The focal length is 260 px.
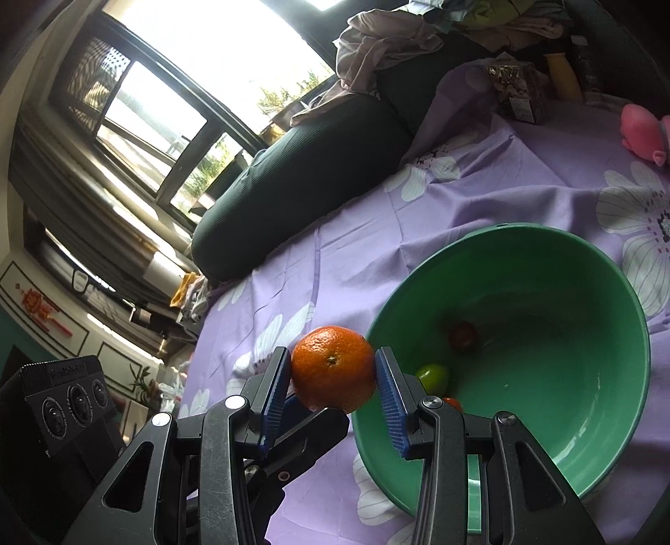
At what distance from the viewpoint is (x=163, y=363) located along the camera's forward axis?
7.243 ft

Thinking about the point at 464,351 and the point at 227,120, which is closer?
the point at 464,351

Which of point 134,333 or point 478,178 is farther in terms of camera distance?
point 134,333

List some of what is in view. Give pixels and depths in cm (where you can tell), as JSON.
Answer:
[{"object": "green bowl", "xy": [586, 272]}, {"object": "orange", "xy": [333, 369], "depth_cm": 10.9}]

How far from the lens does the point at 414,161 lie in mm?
458

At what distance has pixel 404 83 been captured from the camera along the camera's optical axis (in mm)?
408

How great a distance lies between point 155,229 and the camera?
46.98 inches

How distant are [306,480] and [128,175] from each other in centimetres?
168.8

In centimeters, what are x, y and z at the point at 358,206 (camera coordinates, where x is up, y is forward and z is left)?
(16.4, 50.5, -4.8)

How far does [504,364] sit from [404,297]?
10.7cm

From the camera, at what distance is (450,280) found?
20.5 centimetres

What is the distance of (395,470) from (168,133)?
1.907 m

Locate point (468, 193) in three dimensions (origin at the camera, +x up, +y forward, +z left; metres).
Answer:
(0.127, 0.299, -0.181)

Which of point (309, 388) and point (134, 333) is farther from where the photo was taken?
point (134, 333)

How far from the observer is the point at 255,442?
65 millimetres

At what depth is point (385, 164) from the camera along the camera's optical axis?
0.518 meters

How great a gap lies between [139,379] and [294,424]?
2.599 meters

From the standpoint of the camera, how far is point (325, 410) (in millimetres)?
101
